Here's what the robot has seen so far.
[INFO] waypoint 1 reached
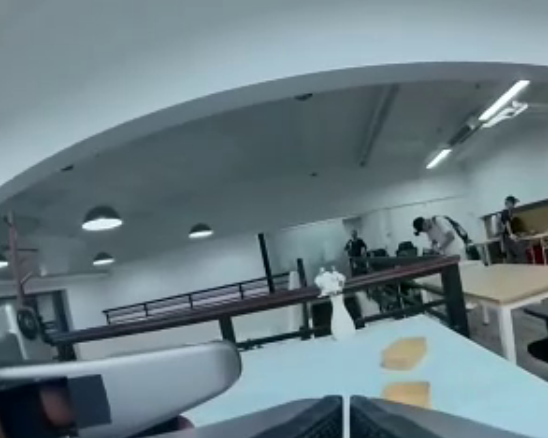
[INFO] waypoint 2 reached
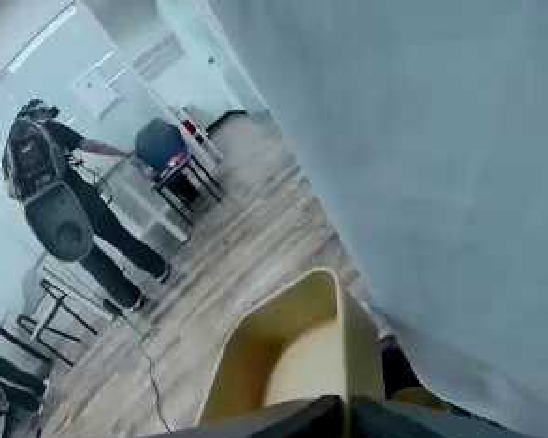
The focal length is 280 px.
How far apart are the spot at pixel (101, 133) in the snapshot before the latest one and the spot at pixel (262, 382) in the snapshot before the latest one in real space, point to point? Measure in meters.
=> 1.76
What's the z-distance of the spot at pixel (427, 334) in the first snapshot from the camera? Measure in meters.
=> 0.88
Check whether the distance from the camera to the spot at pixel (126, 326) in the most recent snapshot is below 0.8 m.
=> No
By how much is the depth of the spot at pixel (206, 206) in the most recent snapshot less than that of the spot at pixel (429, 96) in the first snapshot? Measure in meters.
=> 1.48
